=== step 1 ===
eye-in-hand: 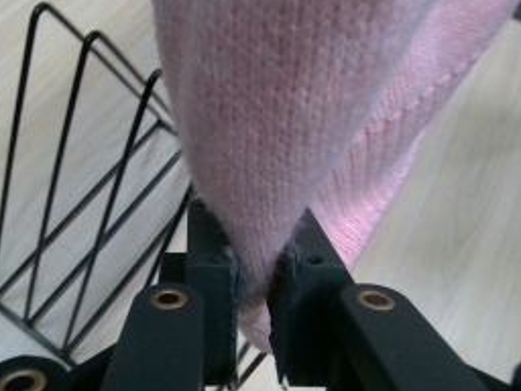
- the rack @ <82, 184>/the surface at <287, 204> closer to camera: surface at <287, 204>
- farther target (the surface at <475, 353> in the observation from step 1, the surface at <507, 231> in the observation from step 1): surface at <507, 231> in the observation from step 1
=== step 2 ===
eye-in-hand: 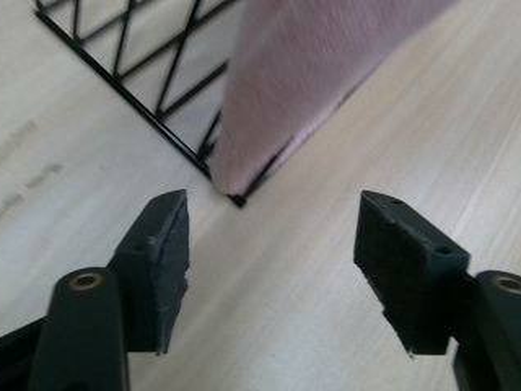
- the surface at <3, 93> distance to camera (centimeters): 18
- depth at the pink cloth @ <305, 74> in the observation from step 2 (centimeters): 9
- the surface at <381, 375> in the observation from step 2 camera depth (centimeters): 17
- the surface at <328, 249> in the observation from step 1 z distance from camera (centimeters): 9
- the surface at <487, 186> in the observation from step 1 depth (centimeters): 42
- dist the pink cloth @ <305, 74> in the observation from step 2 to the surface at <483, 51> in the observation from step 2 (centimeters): 23
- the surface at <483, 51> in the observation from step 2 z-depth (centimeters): 25
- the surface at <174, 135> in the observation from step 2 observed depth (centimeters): 19
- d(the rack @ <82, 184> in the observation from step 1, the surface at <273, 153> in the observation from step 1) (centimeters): 29
